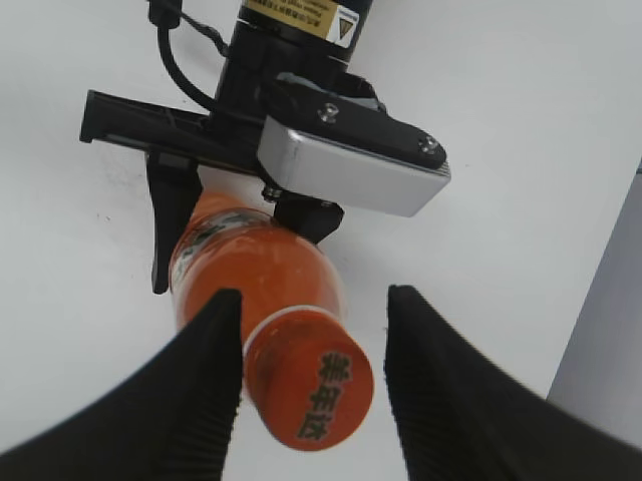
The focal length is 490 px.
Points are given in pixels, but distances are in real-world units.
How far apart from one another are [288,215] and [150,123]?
0.08 m

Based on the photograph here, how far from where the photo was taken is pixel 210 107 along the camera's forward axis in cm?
21.4

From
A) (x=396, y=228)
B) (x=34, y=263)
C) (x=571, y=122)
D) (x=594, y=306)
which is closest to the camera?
(x=34, y=263)

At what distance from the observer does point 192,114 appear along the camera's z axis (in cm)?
24.4

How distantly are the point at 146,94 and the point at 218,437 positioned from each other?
0.876 feet

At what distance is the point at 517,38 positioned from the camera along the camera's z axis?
39.3cm

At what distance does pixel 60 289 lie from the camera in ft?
1.02

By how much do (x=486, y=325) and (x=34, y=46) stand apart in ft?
1.25

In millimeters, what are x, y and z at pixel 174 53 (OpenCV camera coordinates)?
(-94, -107, 313)

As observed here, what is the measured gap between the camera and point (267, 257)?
0.16m

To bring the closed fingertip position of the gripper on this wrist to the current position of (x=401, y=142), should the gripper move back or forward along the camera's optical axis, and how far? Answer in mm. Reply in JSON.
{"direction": "forward", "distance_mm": 56}

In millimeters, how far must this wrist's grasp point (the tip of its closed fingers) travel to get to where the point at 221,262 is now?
54

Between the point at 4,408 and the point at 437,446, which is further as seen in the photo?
the point at 4,408

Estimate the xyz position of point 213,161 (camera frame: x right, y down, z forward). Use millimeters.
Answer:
(-52, -29, 232)

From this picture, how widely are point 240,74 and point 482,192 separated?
0.25 meters

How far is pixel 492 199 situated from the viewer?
1.323 ft

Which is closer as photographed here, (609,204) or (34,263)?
(34,263)

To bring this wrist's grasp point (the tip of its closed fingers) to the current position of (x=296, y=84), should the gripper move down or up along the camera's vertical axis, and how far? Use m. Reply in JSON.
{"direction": "up", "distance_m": 0.073}

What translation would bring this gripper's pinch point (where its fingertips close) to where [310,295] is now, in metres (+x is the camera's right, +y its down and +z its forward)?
(-0.003, -0.004, 0.027)

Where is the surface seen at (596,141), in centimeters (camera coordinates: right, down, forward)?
(23.6, -7.1, 42.9)

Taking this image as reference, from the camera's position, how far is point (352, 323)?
0.38 metres

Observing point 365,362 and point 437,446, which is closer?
point 437,446

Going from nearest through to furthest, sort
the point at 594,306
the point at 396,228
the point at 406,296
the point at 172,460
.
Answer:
the point at 172,460 → the point at 406,296 → the point at 396,228 → the point at 594,306

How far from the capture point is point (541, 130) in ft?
1.35

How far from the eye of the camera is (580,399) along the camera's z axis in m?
0.52

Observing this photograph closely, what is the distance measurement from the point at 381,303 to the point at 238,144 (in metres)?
0.21
